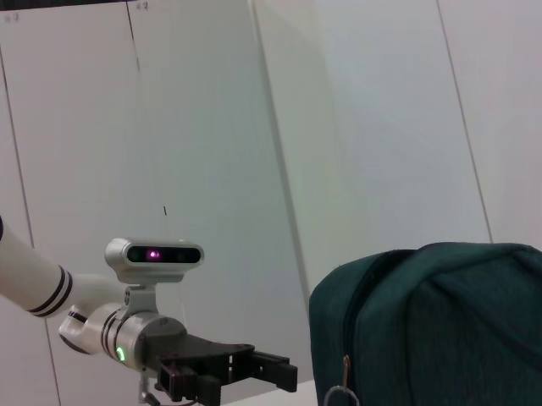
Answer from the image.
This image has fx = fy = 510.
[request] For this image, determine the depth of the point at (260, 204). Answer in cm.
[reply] 145.9
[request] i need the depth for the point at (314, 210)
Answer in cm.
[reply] 130.7
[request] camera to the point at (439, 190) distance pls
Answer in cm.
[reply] 82.7
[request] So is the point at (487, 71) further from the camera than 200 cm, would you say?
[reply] No.
